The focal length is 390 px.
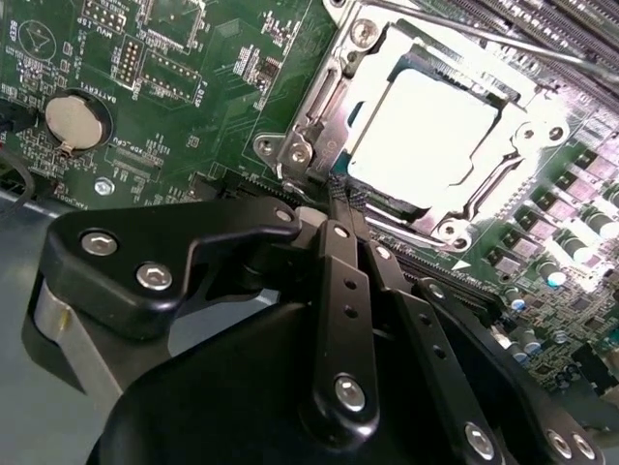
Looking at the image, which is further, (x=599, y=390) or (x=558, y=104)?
(x=599, y=390)

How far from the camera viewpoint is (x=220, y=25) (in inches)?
4.98

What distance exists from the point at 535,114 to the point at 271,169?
9.9 centimetres

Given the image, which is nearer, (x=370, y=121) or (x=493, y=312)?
(x=370, y=121)

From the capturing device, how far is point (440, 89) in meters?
0.127

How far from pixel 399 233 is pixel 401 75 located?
0.065 m

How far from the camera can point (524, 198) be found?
15.7 centimetres

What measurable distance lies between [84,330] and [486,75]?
138mm

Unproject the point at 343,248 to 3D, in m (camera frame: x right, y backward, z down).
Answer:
(0.010, -0.108, 0.005)

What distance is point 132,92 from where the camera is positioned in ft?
0.453

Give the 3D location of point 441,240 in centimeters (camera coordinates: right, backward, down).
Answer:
(5.8, -16.5, 0.4)

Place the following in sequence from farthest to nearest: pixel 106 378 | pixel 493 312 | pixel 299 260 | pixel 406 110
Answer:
pixel 493 312 → pixel 406 110 → pixel 299 260 → pixel 106 378

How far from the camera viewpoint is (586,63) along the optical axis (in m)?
0.129

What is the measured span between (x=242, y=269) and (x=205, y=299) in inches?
0.50

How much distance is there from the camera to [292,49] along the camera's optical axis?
130mm

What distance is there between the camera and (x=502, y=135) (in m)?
0.136

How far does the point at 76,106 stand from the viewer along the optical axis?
13.5 cm
